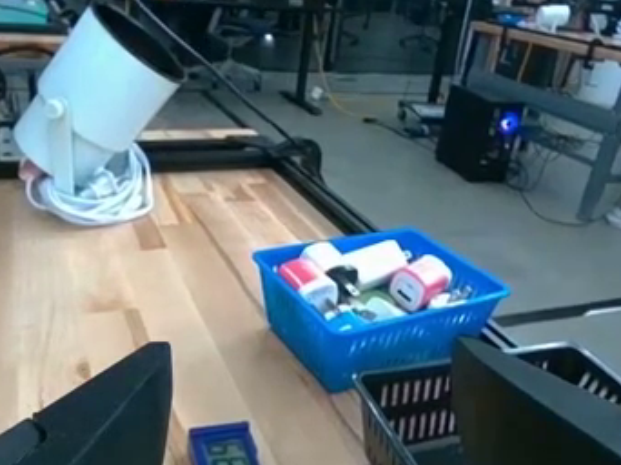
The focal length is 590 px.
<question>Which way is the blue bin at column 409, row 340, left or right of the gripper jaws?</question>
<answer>right</answer>
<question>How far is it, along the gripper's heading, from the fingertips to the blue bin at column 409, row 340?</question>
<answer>24.7 cm</answer>
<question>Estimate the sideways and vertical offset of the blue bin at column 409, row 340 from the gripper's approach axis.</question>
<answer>8.0 cm right, 11.7 cm down</answer>
